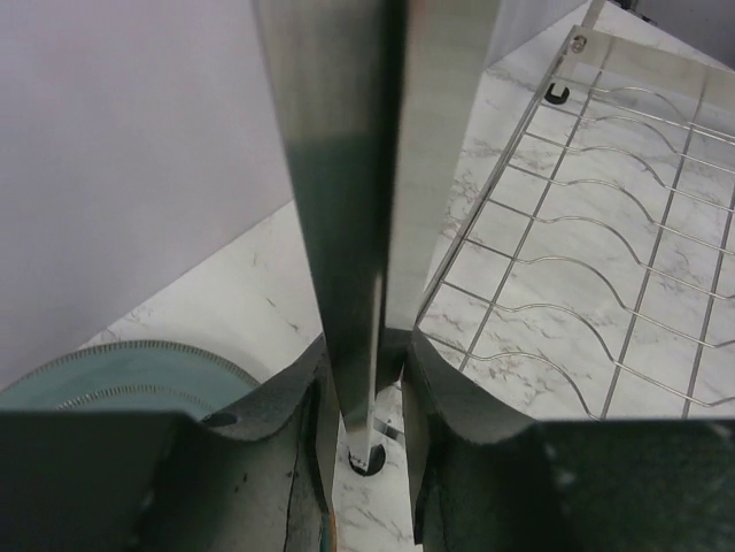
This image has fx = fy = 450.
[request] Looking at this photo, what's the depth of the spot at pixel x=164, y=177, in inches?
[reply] Depth: 11 in.
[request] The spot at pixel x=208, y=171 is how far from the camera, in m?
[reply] Estimated at 0.29 m.
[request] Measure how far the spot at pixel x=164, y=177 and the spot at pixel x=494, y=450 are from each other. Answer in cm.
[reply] The distance is about 28 cm.
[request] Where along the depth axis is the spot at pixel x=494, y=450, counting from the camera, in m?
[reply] I'd say 0.04 m.
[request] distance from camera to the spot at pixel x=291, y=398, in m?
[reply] That's 0.09 m.
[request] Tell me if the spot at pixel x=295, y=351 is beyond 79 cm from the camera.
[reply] No.
